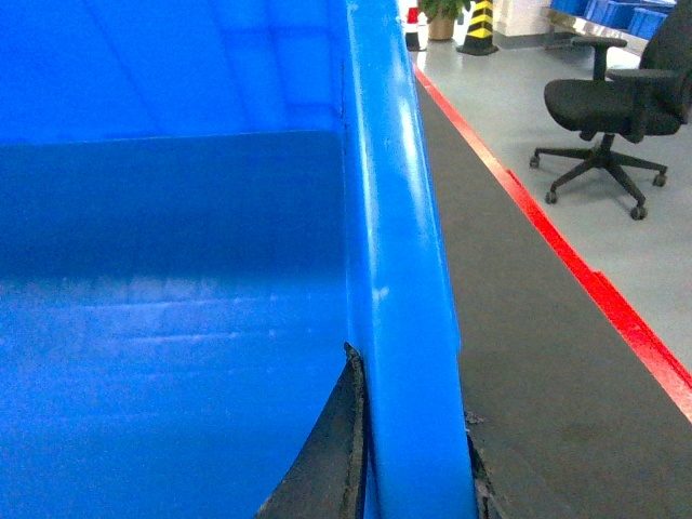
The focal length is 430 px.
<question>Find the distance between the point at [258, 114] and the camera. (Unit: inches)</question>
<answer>Measured from the camera, the point at [258, 114] is 10.6 inches away.</answer>
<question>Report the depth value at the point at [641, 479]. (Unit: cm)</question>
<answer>From where the picture was taken, the point at [641, 479] is about 35.2 centimeters away.</answer>
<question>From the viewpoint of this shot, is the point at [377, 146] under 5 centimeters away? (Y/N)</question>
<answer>N</answer>
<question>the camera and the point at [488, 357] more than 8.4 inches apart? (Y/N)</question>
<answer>Y</answer>
